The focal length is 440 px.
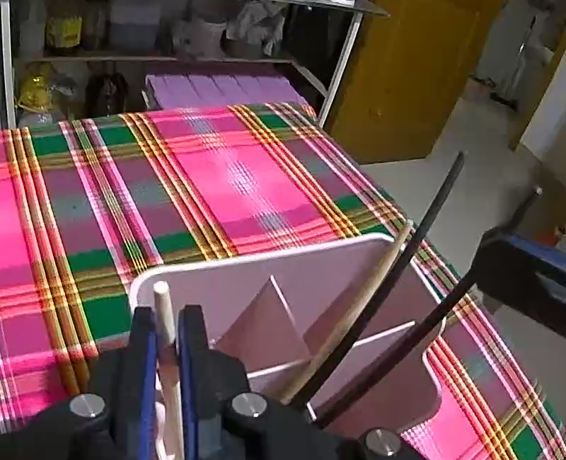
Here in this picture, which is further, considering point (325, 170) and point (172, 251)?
point (325, 170)

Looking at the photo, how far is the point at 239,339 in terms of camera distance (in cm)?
22.5

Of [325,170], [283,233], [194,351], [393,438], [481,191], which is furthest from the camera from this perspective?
[481,191]

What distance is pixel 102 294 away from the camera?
0.307 m

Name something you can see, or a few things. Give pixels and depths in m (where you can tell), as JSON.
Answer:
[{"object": "pale chopstick", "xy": [163, 321]}, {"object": "pink holder", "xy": [364, 357], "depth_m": 0.221}]

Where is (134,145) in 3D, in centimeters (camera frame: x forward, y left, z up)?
(44.2, 15.8, 9.1)

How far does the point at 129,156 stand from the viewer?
16.83 inches

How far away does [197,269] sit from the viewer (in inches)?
7.18

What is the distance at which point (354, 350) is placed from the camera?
205 mm

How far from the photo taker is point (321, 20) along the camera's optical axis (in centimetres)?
143.3

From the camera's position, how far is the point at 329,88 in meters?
1.412

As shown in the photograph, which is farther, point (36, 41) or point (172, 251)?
point (36, 41)

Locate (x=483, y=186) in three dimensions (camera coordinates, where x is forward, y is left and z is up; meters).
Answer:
(2.246, -1.140, 0.218)

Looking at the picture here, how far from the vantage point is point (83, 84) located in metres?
1.311

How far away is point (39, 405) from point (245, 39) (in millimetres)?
1401

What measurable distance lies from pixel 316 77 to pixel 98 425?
1537mm

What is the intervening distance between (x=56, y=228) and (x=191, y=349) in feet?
0.954

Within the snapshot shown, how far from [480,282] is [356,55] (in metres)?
1.441
